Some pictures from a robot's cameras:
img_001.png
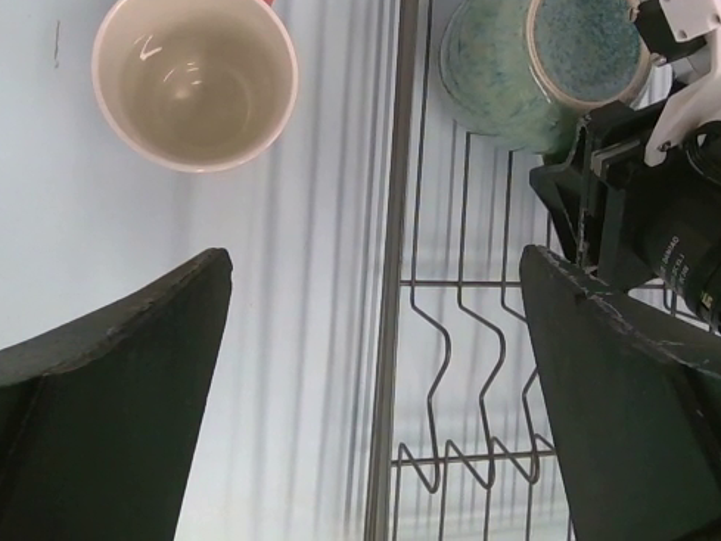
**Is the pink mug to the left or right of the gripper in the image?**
left

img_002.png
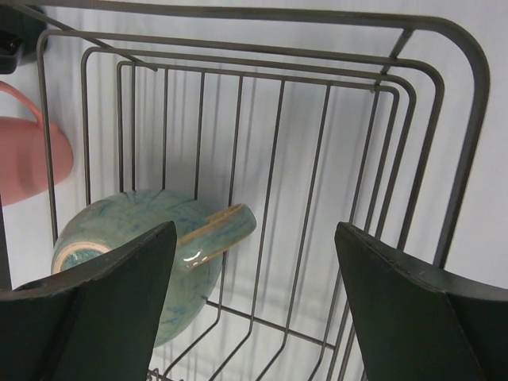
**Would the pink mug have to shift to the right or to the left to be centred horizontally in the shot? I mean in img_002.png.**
right

